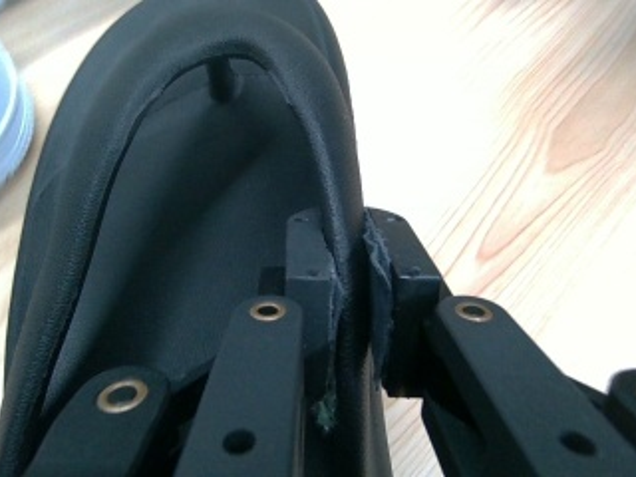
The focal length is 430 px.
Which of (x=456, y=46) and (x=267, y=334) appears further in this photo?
(x=456, y=46)

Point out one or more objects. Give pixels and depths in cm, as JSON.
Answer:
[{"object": "sole", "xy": [179, 199], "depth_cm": 15.5}]

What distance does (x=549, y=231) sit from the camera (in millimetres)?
186

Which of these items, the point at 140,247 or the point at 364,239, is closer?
the point at 364,239

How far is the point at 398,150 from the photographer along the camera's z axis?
0.19 m

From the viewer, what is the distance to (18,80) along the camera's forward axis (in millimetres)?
172

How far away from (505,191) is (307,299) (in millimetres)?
144

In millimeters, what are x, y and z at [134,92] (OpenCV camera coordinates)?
(-39, -31, 89)

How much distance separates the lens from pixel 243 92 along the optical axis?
0.545ft

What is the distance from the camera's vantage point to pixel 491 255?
0.18m

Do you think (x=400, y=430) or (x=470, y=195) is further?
(x=470, y=195)

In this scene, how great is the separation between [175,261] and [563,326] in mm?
148

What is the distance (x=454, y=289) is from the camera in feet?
0.56

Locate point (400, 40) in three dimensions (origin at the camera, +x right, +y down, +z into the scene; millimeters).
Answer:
(41, -100, 219)

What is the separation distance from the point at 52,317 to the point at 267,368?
0.05 meters

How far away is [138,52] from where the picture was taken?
92mm

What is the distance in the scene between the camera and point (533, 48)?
22.7 cm

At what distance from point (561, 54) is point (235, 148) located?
0.18 meters
